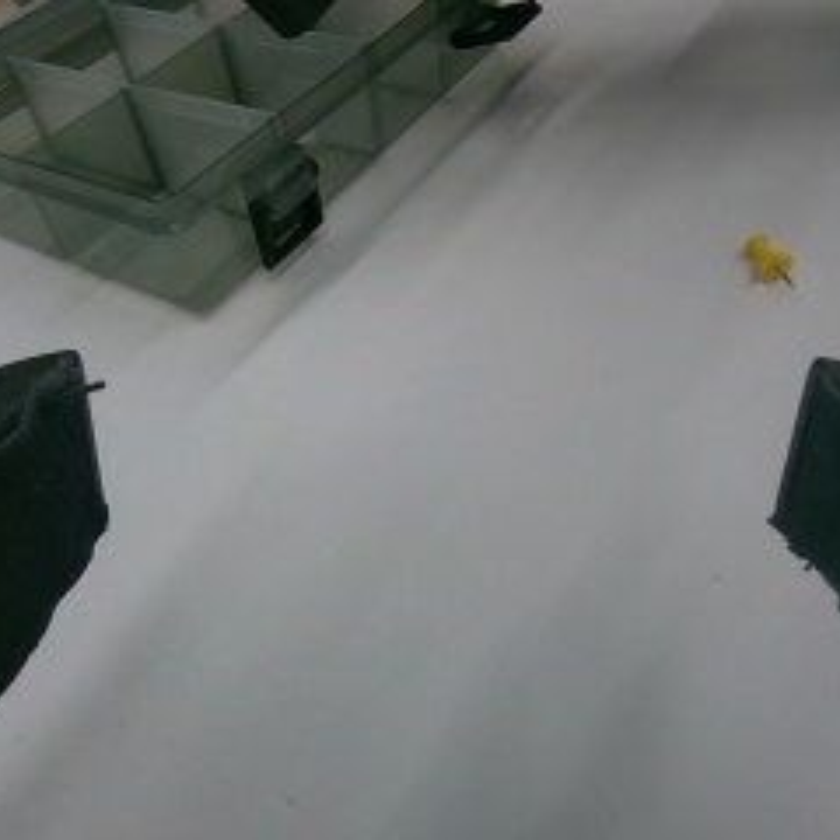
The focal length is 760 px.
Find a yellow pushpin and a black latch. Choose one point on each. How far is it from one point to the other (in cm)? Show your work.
Yellow pushpin: at (775, 264), depth: about 21.1 cm
Black latch: at (285, 201), depth: about 22.4 cm
Difference across the image: about 14.0 cm
Depth difference = 22.4 - 21.1 = 1.3 cm
Straight-line distance = sqrt(difference across the image^2 + depth difference^2) = sqrt(14.0^2 + 1.3^2) = 14.1 cm
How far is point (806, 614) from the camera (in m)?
0.15
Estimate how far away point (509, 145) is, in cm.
27.5
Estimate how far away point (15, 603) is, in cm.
7.8
